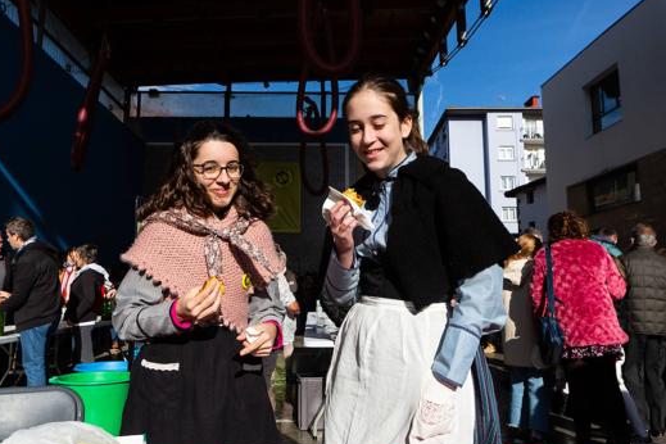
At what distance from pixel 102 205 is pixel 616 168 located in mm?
13369

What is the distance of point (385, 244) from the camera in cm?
149

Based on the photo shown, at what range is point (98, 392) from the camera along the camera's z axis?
1806 mm

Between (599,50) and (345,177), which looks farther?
(599,50)

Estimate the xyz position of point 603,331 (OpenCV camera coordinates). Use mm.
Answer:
(1954, 791, 3735)

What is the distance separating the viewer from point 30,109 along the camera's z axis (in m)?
7.99

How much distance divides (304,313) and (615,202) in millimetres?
9804

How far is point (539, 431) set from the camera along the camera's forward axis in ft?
14.0

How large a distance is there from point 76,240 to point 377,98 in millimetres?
9389

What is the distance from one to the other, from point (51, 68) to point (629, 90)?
13903 millimetres

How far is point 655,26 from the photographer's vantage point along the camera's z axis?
13.0m

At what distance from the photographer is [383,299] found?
1.47 m

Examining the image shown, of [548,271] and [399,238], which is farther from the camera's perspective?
[548,271]

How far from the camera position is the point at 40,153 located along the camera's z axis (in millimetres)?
8257

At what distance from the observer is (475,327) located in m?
1.29

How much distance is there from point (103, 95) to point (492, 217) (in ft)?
37.3

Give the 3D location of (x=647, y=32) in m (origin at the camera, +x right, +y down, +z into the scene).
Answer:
(8.09, -4.87, 13.27)

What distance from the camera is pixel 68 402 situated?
1685 millimetres

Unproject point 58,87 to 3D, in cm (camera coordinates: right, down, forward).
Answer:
(-471, -230, 887)

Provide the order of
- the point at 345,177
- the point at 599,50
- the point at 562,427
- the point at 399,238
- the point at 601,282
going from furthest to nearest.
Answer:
the point at 599,50
the point at 345,177
the point at 562,427
the point at 601,282
the point at 399,238

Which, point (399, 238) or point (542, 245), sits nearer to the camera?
point (399, 238)

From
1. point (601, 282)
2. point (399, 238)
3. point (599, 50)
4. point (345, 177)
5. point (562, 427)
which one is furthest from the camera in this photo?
point (599, 50)

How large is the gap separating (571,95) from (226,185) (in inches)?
698
